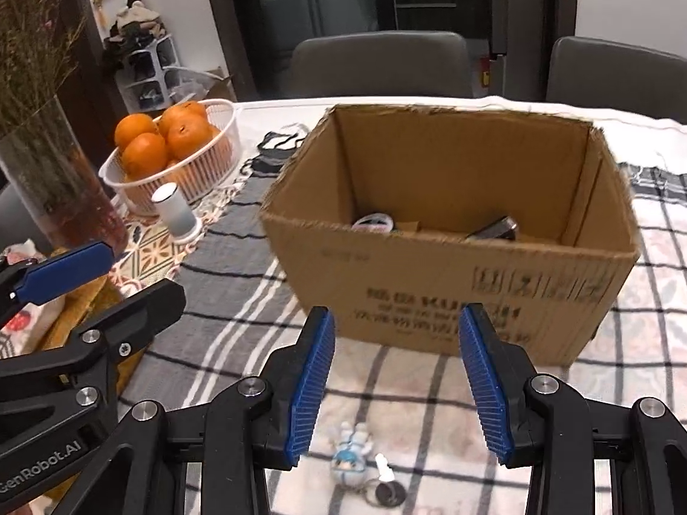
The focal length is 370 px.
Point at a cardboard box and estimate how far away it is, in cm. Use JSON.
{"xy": [448, 172], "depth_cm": 34.1}
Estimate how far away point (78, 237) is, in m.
0.366
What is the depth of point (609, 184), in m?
0.232
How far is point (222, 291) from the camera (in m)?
0.370
